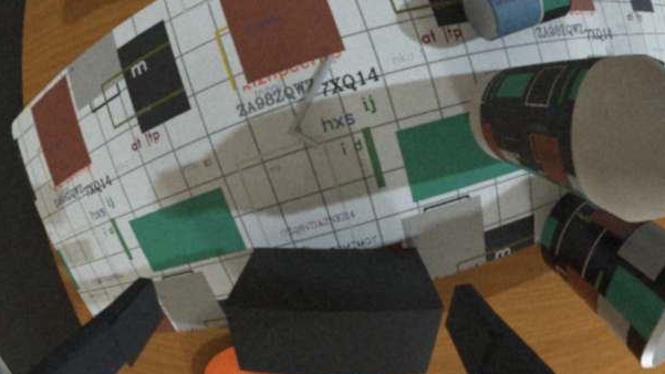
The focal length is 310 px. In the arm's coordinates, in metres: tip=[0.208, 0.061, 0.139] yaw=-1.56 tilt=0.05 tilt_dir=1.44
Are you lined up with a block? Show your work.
Block: pixel (334, 312)
Where the gripper would land: (317, 214)
Offset right in the picture ~ 0.013 m
Offset up in the picture ~ -0.023 m
Picture right, in the arm's axes = (cos(yaw), sin(yaw)) = (cos(-1.56), sin(-1.56)) = (0.011, -1.000)
Picture up, in the arm's axes = (-sin(yaw), cos(yaw)) = (1.000, 0.011)
Move = offset right * picture right + offset up * picture up = 0.013 * (0.011, -1.000) + (-0.023) * (1.000, 0.011) = (-0.023, -0.013) m
Goal = tip + move = (0.208, 0.061) + (-0.023, -0.013) = (0.185, 0.048) m
Length of the move = sqrt((-0.023)**2 + (-0.013)**2) = 0.026 m
Lined up (within 0.02 m)? 0.026 >= 0.02, so no
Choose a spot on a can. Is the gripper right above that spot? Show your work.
Can: pixel (613, 271)
Where the gripper would land: (317, 214)
Offset right in the picture ~ 0.158 m
Offset up in the picture ~ 0.000 m
Picture right, in the arm's axes = (cos(yaw), sin(yaw)) = (cos(-1.56), sin(-1.56)) = (0.011, -1.000)
Picture up, in the arm's axes = (-sin(yaw), cos(yaw)) = (1.000, 0.011)
Move = offset right * picture right + offset up * picture up = 0.158 * (0.011, -1.000) + 0.000 * (1.000, 0.011) = (0.002, -0.158) m
Goal = tip + move = (0.208, 0.061) + (0.002, -0.158) = (0.210, -0.097) m
Length of the move = sqrt(0.002**2 + (-0.158)**2) = 0.158 m
Lined up (within 0.02 m)? 0.158 >= 0.02, so no
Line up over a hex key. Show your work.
Hex key: pixel (307, 104)
Where the gripper would land: (317, 214)
Offset right in the picture ~ -0.005 m
Offset up in the picture ~ 0.066 m
Picture right, in the arm's axes = (cos(yaw), sin(yaw)) = (cos(-1.56), sin(-1.56)) = (0.011, -1.000)
Picture up, in the arm's axes = (-sin(yaw), cos(yaw)) = (1.000, 0.011)
Move = offset right * picture right + offset up * picture up = -0.005 * (0.011, -1.000) + 0.066 * (1.000, 0.011) = (0.066, 0.006) m
Goal = tip + move = (0.208, 0.061) + (0.066, 0.006) = (0.274, 0.067) m
Length of the move = sqrt(0.066**2 + 0.006**2) = 0.066 m
Lined up before the move (within 0.02 m)? 0.066 >= 0.02, so no
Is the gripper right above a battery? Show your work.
Battery: pixel (516, 2)
Where the gripper would land: (317, 214)
Offset right in the picture ~ 0.102 m
Offset up in the picture ~ 0.127 m
Picture right, in the arm's axes = (cos(yaw), sin(yaw)) = (cos(-1.56), sin(-1.56)) = (0.011, -1.000)
Picture up, in the arm's axes = (-sin(yaw), cos(yaw)) = (1.000, 0.011)
Move = offset right * picture right + offset up * picture up = 0.102 * (0.011, -1.000) + 0.127 * (1.000, 0.011) = (0.128, -0.101) m
Goal = tip + move = (0.208, 0.061) + (0.128, -0.101) = (0.336, -0.040) m
Length of the move = sqrt(0.128**2 + (-0.101)**2) = 0.163 m
Lined up (within 0.02 m)? 0.163 >= 0.02, so no
